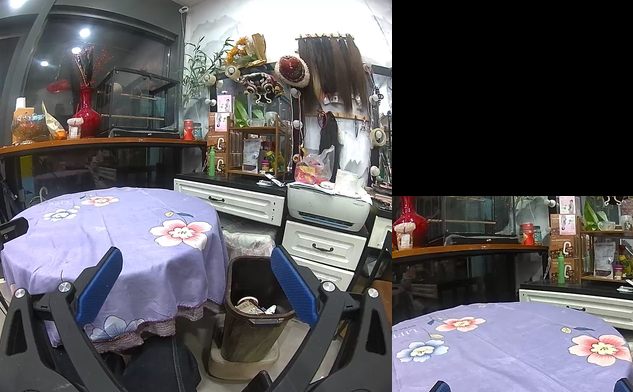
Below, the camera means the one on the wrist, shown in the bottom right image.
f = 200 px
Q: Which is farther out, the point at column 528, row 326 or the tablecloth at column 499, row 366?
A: The point at column 528, row 326
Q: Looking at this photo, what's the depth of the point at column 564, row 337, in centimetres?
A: 50 cm
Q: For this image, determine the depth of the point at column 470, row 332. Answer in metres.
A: 0.58 m
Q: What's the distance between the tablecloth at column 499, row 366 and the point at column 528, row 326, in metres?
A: 0.24 m
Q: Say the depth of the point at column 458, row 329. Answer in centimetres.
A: 61 cm
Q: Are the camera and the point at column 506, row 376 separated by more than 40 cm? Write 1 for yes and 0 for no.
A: 0
